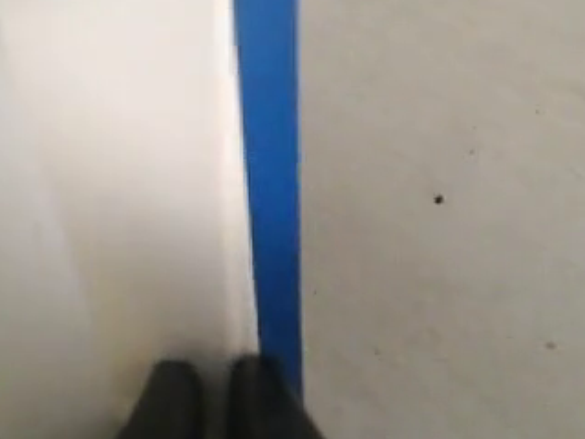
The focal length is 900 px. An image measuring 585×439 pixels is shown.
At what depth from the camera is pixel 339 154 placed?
0.209 metres

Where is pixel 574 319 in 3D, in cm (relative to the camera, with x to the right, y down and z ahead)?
(5.2, 1.8, 17.4)

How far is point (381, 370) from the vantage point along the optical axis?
0.187 m

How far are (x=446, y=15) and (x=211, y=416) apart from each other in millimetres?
132

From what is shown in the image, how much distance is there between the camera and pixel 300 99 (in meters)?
0.218

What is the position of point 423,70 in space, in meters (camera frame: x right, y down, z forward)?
(0.029, -0.034, 0.206)

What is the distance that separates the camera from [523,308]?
0.587 ft

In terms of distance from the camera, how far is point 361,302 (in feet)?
0.636

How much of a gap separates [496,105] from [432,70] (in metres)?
0.018

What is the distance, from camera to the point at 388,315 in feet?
0.624

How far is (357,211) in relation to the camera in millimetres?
201

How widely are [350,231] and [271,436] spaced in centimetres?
10.8

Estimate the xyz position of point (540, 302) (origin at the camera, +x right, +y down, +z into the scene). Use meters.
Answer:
(0.047, 0.016, 0.178)

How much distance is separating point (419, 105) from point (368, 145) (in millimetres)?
14

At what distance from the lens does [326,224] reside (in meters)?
0.204

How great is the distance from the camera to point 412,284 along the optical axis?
7.49 inches
